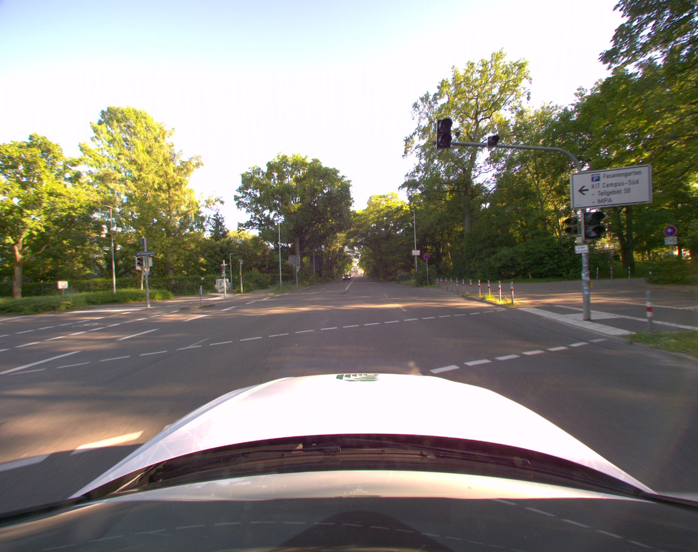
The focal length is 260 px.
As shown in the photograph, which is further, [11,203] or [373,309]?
[11,203]

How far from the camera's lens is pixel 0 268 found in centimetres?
3527

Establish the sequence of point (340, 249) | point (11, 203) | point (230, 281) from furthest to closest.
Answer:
point (340, 249)
point (230, 281)
point (11, 203)

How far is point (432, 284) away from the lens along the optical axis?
26017 millimetres

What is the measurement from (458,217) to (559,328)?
27.3 metres

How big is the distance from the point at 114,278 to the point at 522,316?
36955 millimetres

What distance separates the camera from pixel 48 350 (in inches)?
284

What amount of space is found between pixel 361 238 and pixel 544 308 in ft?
145

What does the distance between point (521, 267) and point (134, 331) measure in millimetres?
27840

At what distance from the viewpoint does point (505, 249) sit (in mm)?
25074

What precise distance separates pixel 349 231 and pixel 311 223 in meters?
18.4

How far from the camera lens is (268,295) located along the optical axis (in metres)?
24.6

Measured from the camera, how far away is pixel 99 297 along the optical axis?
2226cm

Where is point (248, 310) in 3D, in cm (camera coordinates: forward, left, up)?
(1346, 545, -182)

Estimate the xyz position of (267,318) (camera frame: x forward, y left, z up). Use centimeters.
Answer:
(1030, 342, -172)

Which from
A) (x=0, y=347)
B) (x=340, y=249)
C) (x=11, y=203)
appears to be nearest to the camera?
(x=0, y=347)

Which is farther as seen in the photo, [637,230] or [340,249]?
[340,249]

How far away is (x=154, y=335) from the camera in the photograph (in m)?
8.36

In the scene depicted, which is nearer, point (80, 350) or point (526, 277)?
point (80, 350)

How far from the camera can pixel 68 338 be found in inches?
344

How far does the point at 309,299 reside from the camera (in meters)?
17.2

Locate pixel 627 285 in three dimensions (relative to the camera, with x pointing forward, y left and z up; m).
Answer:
(15.45, -16.16, -0.65)

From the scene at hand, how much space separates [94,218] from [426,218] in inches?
1353
